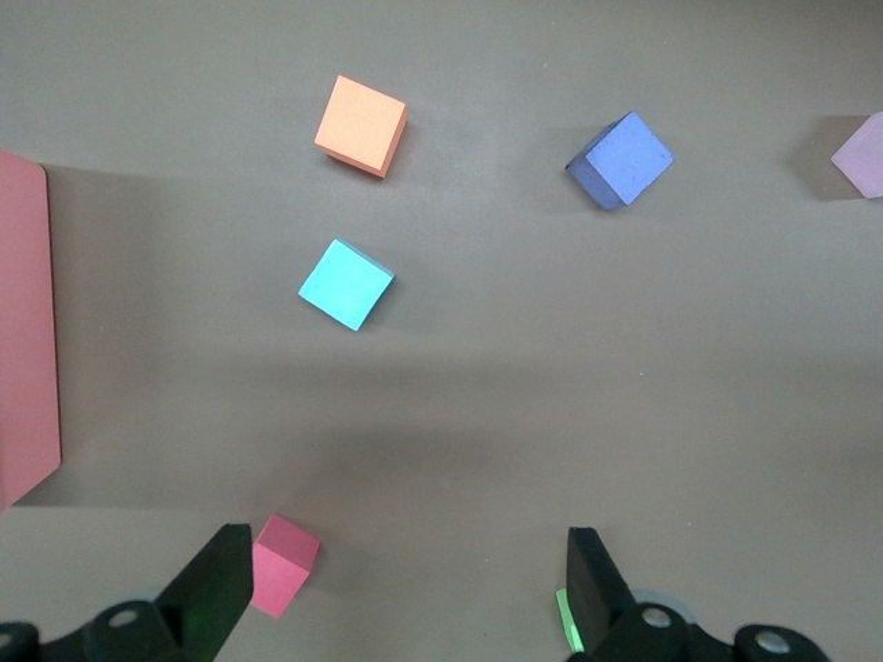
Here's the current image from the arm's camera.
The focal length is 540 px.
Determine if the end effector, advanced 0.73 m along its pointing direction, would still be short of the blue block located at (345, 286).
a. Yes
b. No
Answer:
b.
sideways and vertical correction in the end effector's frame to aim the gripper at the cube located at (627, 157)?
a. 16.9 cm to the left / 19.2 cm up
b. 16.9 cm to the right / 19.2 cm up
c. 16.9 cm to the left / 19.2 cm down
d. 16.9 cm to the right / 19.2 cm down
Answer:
b.
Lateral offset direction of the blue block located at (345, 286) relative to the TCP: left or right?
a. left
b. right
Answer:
a.
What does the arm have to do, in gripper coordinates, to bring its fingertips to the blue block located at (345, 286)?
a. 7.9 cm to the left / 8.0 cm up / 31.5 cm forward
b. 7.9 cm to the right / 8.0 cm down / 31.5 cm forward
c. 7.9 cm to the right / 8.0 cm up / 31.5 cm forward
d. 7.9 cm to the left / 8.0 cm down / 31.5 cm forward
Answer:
a.
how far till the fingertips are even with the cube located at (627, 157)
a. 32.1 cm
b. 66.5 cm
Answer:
a.
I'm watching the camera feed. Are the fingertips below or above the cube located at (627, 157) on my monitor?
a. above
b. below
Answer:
b.
